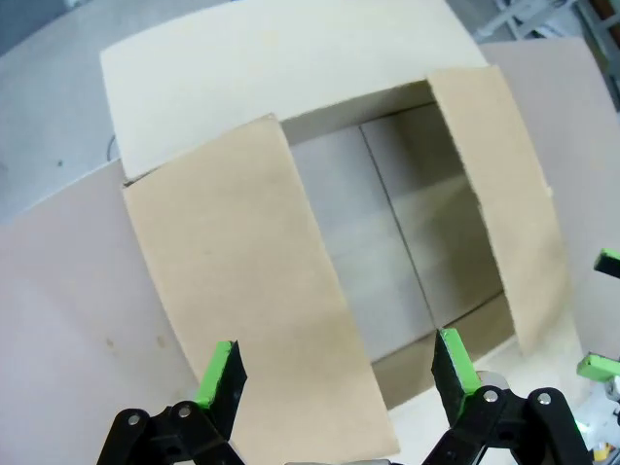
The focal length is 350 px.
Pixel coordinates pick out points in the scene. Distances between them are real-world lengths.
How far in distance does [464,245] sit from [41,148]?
145.7 cm

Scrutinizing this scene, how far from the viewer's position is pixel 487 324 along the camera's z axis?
0.33 m

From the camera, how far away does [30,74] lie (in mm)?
1065

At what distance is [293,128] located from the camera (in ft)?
0.95

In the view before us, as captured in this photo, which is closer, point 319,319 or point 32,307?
point 319,319

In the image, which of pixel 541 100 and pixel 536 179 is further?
pixel 541 100

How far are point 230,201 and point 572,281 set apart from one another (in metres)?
0.50

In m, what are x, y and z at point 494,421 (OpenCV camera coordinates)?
(0.051, 0.052, 0.078)

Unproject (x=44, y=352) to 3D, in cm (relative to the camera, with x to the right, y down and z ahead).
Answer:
(-29.8, 13.3, 30.0)

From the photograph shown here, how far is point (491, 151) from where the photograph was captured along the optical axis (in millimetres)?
254

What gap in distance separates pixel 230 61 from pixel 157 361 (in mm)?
294

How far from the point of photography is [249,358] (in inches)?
8.72

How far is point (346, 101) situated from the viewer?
0.27 meters

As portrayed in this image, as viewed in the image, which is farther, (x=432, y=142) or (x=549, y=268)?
(x=432, y=142)

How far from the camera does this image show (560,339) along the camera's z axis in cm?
29.4

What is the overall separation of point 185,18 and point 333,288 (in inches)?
10.04

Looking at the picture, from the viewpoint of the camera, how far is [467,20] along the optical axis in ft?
4.63
